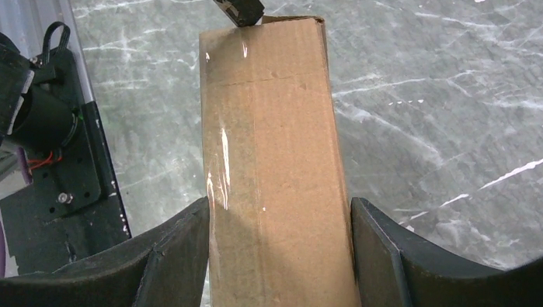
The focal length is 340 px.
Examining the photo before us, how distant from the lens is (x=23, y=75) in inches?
11.81

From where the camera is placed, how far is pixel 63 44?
1.323 feet

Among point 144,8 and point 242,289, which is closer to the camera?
point 242,289

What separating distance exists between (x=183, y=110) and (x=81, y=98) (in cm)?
12.5

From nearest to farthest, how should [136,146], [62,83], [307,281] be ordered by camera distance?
[307,281], [136,146], [62,83]

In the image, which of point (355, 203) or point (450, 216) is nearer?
point (355, 203)

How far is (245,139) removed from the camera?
14.9 cm

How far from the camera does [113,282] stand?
6.9 centimetres

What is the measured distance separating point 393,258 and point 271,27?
0.120 metres

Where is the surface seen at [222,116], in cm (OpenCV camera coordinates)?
(-2.1, -1.6, 15.3)

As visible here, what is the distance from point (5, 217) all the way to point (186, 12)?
0.300m

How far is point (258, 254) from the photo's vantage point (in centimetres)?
13.6

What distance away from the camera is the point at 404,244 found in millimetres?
87

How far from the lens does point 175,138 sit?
369mm

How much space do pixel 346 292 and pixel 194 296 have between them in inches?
2.29

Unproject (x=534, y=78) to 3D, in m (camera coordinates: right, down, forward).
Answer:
(0.259, -0.074, 0.312)

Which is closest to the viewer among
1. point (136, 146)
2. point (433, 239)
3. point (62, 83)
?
point (433, 239)

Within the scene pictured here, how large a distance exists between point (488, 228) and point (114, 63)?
433 mm

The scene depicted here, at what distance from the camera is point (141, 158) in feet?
1.215

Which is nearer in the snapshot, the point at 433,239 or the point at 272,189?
the point at 272,189

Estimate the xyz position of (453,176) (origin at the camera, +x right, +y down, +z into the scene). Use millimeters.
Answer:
(171, 22, 303)

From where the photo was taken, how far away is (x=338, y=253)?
13.4 centimetres

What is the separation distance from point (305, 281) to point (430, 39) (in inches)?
12.26
